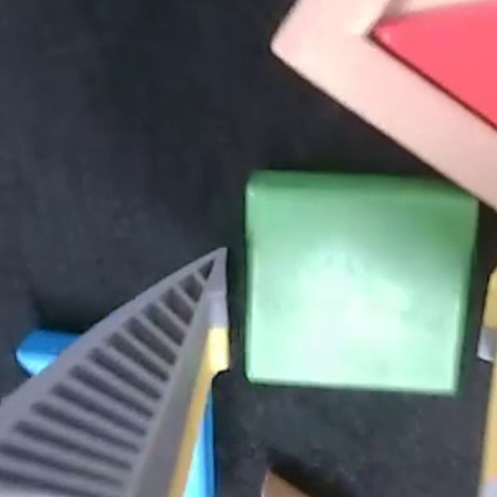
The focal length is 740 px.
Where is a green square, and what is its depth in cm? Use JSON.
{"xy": [359, 258], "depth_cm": 11.1}
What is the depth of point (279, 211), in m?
0.110
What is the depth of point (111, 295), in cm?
12.6
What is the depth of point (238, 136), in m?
0.114
